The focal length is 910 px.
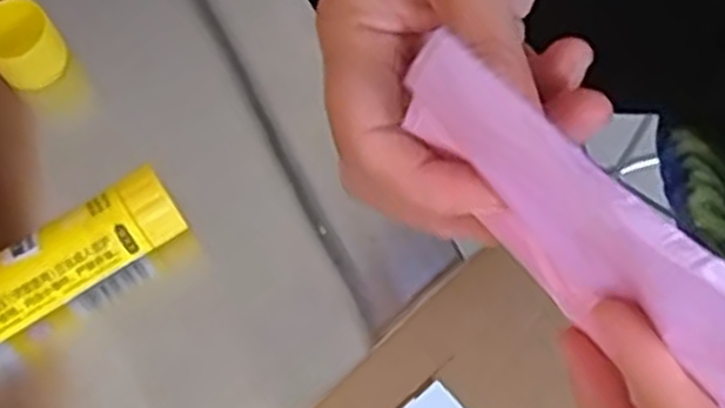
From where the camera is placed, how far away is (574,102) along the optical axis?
23.2cm

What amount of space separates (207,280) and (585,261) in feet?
0.716

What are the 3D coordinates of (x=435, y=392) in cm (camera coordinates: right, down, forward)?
(2.8, 7.3, 35.1)

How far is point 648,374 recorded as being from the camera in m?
0.202

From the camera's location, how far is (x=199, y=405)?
35.9 cm

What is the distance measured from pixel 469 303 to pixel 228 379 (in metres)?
0.100

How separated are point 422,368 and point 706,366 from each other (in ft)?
0.554

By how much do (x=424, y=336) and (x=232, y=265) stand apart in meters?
0.092

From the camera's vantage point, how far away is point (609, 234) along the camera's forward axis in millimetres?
197

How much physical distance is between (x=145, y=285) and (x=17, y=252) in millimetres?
56

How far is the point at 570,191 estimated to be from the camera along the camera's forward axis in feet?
0.650

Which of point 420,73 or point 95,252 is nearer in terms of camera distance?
point 420,73

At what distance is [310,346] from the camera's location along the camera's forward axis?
14.36 inches

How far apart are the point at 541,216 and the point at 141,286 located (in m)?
0.226

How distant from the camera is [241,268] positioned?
1.293 feet

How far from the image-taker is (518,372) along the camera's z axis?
0.355m

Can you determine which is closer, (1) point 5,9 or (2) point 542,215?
(2) point 542,215

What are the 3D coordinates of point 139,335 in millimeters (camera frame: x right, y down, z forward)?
(-91, 54, 377)

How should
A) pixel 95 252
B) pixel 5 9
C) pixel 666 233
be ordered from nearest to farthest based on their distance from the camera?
pixel 666 233 → pixel 95 252 → pixel 5 9

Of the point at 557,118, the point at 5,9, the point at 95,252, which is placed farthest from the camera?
the point at 5,9

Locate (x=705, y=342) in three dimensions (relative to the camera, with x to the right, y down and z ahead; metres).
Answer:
(0.075, 0.030, 0.194)

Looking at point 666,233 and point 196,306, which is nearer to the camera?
point 666,233

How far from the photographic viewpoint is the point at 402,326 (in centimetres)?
36.3
